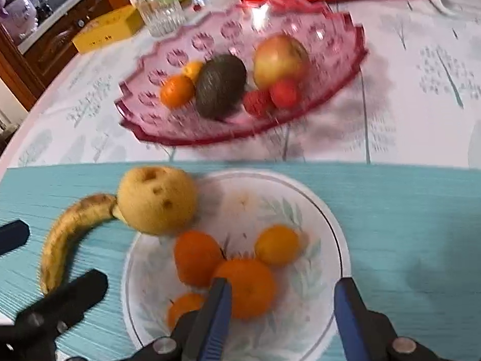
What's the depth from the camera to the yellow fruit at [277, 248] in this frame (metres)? 0.223 m.
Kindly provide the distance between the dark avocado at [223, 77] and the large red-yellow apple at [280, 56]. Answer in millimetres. 65 mm.
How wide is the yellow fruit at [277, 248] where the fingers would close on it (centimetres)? 3.2 cm.
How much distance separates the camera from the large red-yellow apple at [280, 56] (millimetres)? 295 mm.
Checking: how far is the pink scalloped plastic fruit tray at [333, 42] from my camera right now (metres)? 0.321 m.
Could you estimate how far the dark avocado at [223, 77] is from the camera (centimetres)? 31.2 cm.
